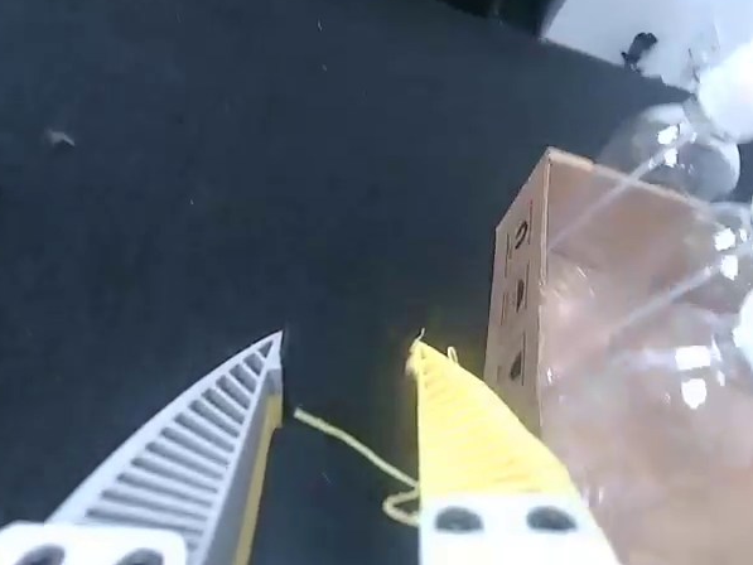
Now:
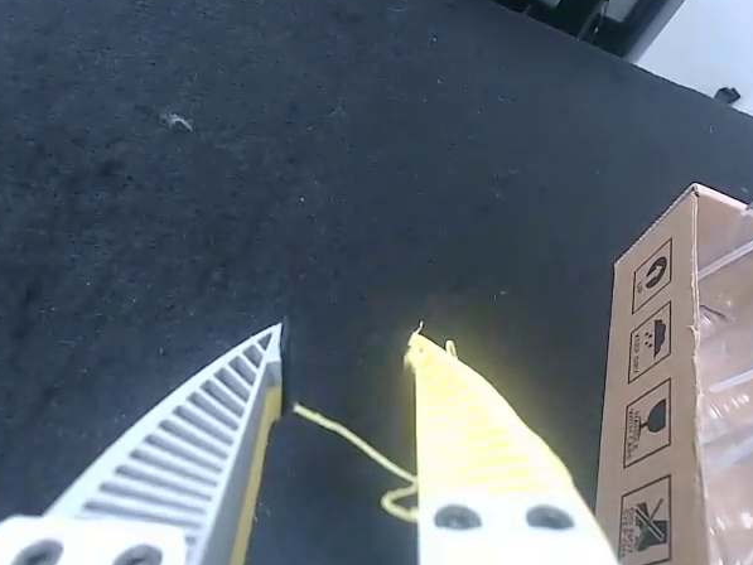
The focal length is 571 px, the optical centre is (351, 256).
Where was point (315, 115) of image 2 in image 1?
[203, 116]
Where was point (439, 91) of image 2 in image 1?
[324, 79]
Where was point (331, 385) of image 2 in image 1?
hidden
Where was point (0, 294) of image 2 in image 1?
out of view
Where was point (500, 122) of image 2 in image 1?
[385, 104]
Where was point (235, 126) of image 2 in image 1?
[121, 137]
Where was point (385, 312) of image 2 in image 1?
[286, 299]
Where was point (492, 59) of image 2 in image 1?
[374, 42]
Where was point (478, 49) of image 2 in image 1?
[360, 34]
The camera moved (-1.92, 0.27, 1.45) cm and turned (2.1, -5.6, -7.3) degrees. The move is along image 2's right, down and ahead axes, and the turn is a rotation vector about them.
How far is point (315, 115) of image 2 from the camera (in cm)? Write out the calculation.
Same point in image 1: (203, 116)
Lens distortion: small
Without the rotation = (203, 116) rotated by (-2.1, 5.6, 7.3) degrees = (279, 127)
Shift in x = 279 − 315 = -36 px
Pixels from centre = 279 − 351 = -72 px
Depth = (focal length × move right − pixels from centre × move ahead) / shift = (571 × (-1.92) − (-72) × 1.45) / (-36) = (-1096.32 − (-104.4)) / (-36) = -991.92 / (-36) = 27.6 cm
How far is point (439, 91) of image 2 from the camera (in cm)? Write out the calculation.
Same point in image 1: (324, 79)
Lens distortion: small
Without the rotation = (324, 79) rotated by (-2.1, 5.6, 7.3) degrees = (401, 103)
Shift in x = 401 − 439 = -38 px
Pixels from centre = 401 − 351 = 50 px
Depth = (focal length × move right − pixels from centre × move ahead) / shift = (571 × (-1.92) − 50 × 1.45) / (-38) = (-1096.32 − 72.5) / (-38) = -1168.82 / (-38) = 30.8 cm
